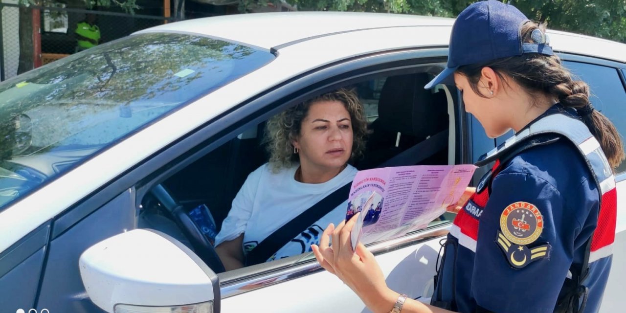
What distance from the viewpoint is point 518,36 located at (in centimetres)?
123

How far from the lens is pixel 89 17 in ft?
28.1

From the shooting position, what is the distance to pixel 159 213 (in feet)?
5.63

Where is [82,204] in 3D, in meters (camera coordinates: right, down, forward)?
(-0.49, 0.10, 1.22)

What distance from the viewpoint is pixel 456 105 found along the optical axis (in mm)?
2090

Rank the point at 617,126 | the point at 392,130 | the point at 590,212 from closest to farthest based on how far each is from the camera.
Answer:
the point at 590,212 < the point at 617,126 < the point at 392,130

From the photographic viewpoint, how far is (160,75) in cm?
172

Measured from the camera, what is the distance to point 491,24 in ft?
4.10

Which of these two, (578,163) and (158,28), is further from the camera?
(158,28)

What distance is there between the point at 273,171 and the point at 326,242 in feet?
3.64

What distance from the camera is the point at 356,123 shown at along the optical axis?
238cm

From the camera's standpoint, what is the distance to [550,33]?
2197 mm

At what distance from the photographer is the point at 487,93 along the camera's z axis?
126 centimetres

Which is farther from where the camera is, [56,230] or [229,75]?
[229,75]

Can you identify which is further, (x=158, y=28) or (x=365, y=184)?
(x=158, y=28)

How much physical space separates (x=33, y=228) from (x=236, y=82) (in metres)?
0.58

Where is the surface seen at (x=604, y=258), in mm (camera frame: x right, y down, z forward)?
(656, 230, 1289)

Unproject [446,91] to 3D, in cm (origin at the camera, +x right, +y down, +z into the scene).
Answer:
(49, -24, 212)

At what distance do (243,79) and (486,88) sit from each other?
1.96 ft

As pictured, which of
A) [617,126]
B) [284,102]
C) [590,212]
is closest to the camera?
[590,212]

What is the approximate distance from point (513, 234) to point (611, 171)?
33 centimetres

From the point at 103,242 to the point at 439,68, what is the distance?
4.09 ft

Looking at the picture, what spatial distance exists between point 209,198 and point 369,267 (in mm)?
1536
